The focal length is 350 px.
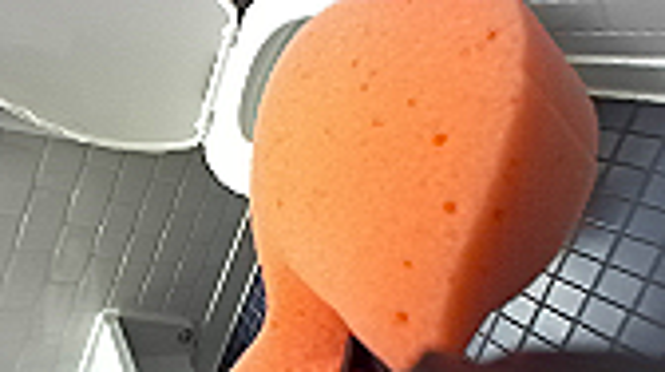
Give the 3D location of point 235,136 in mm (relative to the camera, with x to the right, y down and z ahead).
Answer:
(-151, -91, 598)

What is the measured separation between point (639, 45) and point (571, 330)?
431mm

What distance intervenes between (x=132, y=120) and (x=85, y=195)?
0.350 metres

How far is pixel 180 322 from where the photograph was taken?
107.0 centimetres

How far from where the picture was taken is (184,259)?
1.039 m

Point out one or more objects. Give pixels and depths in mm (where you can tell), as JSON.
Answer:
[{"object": "toilet", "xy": [108, 61], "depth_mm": 598}, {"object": "orange sponge", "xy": [417, 168]}]

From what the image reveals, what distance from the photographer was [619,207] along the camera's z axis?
1.780 ft

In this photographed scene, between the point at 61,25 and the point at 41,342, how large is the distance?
2.557 ft

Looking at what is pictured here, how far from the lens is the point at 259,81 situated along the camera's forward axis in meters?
0.641

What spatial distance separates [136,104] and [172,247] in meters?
0.515

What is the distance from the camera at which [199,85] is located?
65.9 cm

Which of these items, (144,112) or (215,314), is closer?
(144,112)

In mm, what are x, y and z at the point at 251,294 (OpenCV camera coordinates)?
(-245, 362, 1183)

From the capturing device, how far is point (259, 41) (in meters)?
0.611

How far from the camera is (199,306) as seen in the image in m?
1.122

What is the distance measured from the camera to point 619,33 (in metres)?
0.451

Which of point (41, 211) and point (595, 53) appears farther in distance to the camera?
point (41, 211)

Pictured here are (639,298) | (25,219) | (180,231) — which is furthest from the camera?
(180,231)
